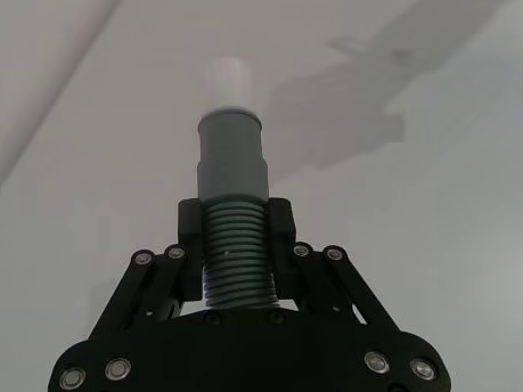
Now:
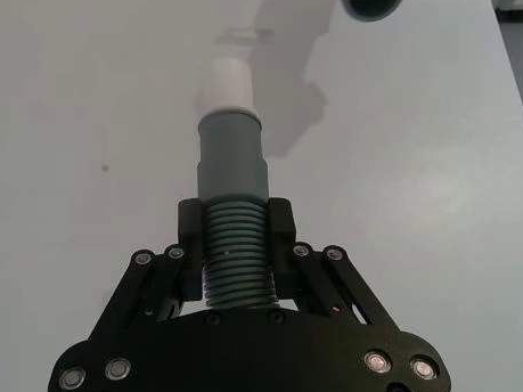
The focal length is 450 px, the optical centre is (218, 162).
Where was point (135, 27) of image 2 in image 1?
[274, 36]
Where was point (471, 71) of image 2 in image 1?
out of view
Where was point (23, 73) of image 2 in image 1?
[164, 62]
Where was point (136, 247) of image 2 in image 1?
hidden
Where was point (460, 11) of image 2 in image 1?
out of view
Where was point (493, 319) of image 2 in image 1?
out of view
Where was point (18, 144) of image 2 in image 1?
[149, 123]
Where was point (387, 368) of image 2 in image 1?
on the gripper
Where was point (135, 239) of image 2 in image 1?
hidden
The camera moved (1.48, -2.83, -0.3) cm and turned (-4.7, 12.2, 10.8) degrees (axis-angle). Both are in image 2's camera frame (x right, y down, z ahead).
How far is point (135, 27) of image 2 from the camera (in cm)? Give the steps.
Same point in image 1: (274, 36)
Lens distortion: small
Without the rotation = (274, 36) rotated by (4.7, -12.2, -10.8) degrees = (150, -4)
Parallax in y = -4 − 27 = -31 px
Pixels from centre = -4 − 162 = -166 px
Depth = (focal length × move down − pixels from centre × move ahead) / parallax = (450 × (-2.83) − (-166) × (-0.3)) / (-31) = (-1273.5 − 49.8) / (-31) = -1323.3 / (-31) = 42.7 cm
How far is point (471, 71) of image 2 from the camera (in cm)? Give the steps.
Same point in image 1: out of view, so can't triangulate
Estimated depth ≈ 40.5 cm
